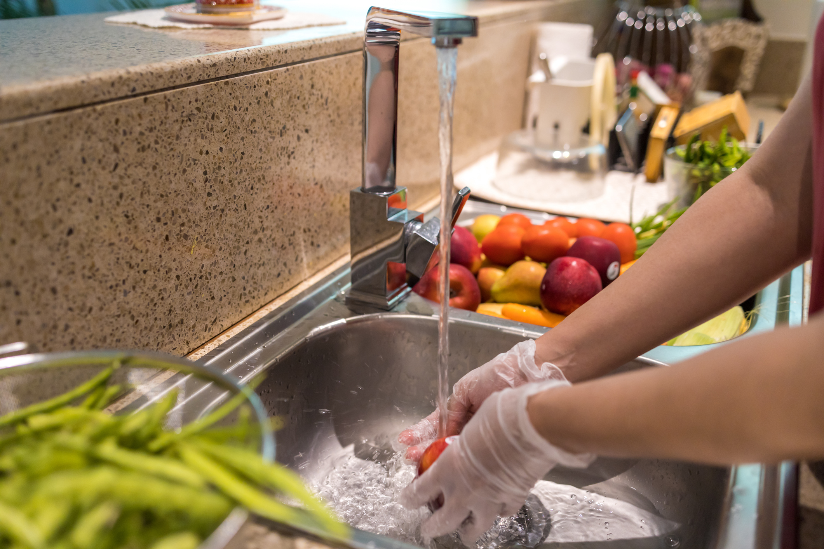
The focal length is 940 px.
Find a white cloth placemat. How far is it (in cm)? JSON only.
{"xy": [260, 25], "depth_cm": 105.4}
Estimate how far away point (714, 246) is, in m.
0.853
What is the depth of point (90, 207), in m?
0.792
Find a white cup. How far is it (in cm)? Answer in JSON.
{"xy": [565, 104], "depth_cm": 150.9}
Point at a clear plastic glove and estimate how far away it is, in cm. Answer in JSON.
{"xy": [488, 468], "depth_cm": 77.0}
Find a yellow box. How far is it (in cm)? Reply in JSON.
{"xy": [715, 119], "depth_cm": 153.8}
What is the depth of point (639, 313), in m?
0.864
